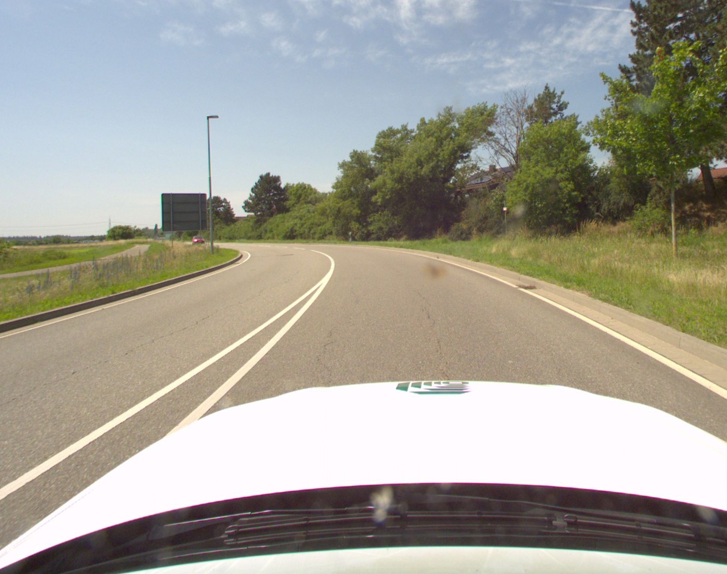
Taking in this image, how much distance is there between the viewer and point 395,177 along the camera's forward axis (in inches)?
1411

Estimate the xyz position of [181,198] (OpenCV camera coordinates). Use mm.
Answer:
(-14445, -7264, 37833)

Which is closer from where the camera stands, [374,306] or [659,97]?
[374,306]

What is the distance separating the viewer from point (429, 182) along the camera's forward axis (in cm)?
3546

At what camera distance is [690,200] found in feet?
64.2

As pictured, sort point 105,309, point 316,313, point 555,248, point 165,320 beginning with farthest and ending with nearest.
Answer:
point 555,248 → point 105,309 → point 165,320 → point 316,313

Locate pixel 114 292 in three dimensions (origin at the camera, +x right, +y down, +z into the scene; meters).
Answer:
(-6.02, 0.03, 12.18)

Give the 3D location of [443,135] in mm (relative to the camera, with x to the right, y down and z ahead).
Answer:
(7025, -13039, 37082)

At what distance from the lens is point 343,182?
4819cm

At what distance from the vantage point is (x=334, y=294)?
9754 mm

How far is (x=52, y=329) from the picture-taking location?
339 inches

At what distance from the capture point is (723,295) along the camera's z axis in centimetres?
664

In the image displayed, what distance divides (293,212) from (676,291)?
75453 mm

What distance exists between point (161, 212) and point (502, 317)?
36.2 m

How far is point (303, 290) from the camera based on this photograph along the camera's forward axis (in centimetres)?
1060

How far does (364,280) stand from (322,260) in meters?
8.32

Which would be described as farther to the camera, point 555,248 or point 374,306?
point 555,248

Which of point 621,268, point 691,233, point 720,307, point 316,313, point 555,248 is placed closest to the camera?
point 720,307

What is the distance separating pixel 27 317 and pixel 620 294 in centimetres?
1078

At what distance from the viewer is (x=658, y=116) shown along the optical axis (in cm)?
1022

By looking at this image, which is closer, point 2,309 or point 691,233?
point 2,309

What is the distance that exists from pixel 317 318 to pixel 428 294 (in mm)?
2656

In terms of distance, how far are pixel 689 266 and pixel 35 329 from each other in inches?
484
